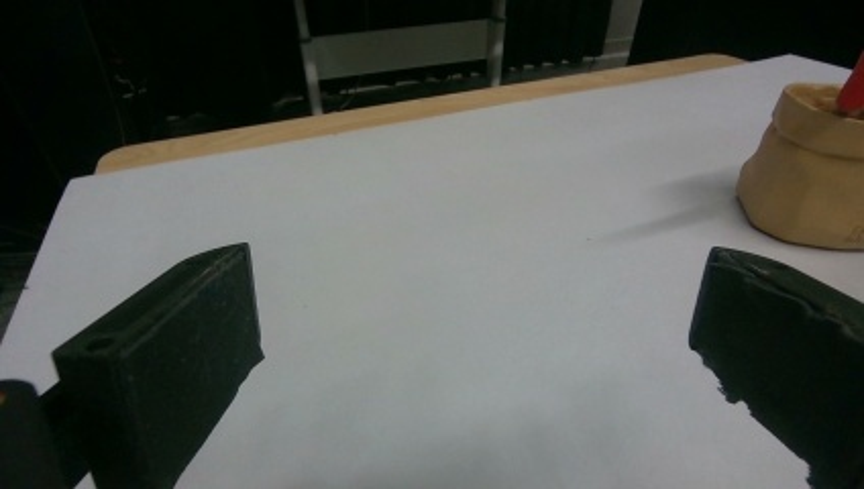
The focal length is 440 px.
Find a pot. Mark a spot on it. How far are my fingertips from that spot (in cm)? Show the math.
Where the fingertips would meet: pixel (469, 274), depth ≈ 11.4 cm
Pot: pixel (812, 170), depth ≈ 23.8 cm
Forward = object depth − fingertip depth = 23.8 − 11.4 = 12.4 cm
Right of the fingertips ≈ 19.7 cm
Down from the fingertips ≈ -4.8 cm
Total distance = √(forward² + right² + down²) = √(12.4² + 19.7² + (-4.8)²) = 23.8 cm
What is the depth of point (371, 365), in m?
0.20
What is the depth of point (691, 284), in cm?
24.0
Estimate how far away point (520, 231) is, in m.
0.28
